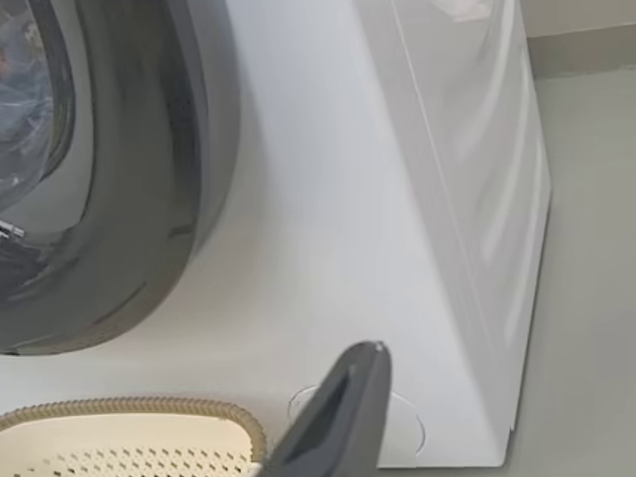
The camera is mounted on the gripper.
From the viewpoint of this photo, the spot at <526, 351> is 61.9 cm away.
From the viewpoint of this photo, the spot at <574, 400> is 58.6 cm away.
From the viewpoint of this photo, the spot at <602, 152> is 86.4 cm away.
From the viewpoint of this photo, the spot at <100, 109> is 38.5 cm away.
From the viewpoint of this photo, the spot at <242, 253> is 47.5 cm away.
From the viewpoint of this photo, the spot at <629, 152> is 84.3 cm away.
